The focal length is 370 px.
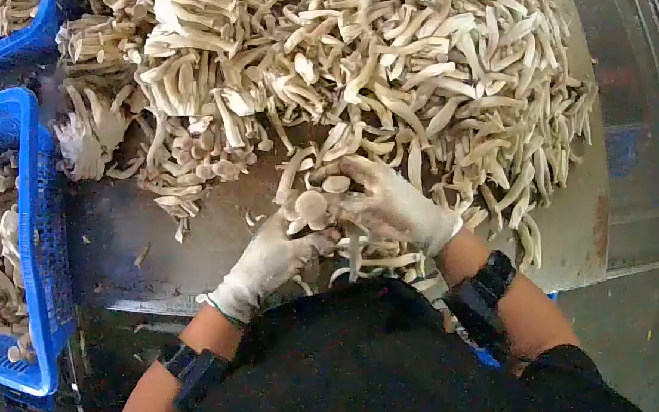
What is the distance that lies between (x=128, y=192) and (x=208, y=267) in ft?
0.598

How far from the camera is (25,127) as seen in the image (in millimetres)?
368

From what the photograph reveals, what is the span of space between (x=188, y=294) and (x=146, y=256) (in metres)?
0.095

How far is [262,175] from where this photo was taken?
21.85 inches

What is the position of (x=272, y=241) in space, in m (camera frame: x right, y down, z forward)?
(-0.059, 0.038, 0.384)

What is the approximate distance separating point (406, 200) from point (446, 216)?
0.147ft

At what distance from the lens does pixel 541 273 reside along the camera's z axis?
0.587m

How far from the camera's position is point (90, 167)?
0.496 m

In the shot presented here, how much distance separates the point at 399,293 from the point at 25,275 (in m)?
0.529

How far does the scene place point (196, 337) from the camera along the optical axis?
1.131ft

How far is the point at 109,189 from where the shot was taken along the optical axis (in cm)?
53.5

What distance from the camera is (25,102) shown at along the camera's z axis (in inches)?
14.57

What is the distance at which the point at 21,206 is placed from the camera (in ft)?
1.215

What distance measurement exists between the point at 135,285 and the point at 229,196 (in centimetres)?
22.7

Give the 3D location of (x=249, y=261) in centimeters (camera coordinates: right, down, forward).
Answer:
(-8.2, 5.9, 37.5)

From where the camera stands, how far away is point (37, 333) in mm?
368

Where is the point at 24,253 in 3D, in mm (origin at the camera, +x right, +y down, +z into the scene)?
(-407, 73, 367)
